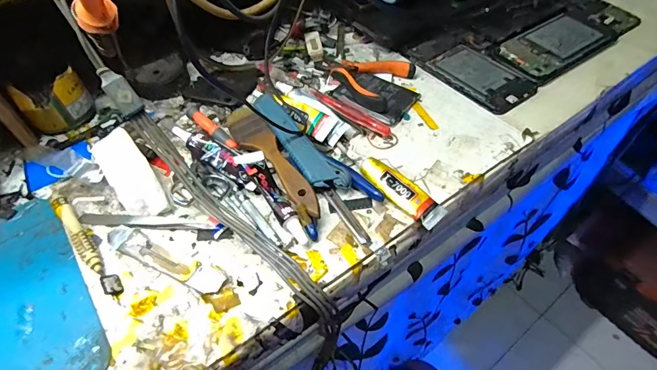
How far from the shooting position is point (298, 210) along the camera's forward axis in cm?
32.1

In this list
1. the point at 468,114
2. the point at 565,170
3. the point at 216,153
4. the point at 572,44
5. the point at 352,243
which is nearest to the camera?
the point at 352,243

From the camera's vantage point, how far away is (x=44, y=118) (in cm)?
40.3

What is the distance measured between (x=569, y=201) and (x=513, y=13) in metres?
0.340

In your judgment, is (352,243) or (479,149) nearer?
(352,243)

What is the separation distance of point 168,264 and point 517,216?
0.507 meters

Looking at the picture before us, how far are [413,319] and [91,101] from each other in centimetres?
53.5

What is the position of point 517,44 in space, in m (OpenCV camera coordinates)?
(0.238, -0.177, 0.483)

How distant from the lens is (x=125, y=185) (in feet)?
1.154

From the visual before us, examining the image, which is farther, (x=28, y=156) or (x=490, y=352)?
(x=490, y=352)

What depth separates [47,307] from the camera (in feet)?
0.971

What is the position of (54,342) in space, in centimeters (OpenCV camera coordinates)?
(-19.8, 11.4, 27.8)

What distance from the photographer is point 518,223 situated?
62.6cm

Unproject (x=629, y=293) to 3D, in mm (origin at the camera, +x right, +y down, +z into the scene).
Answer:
(809, 293, 1034)

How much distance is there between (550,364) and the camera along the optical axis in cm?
107.8

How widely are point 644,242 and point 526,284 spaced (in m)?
0.338

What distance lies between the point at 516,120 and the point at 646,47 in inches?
9.67

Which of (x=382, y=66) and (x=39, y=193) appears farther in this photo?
(x=382, y=66)

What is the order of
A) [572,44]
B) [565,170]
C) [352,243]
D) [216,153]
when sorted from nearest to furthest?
[352,243] < [216,153] < [572,44] < [565,170]

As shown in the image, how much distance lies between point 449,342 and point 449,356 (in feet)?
0.136

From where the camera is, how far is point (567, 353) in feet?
3.581

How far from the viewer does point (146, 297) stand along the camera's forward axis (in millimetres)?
297

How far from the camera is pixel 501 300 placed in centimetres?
117.9
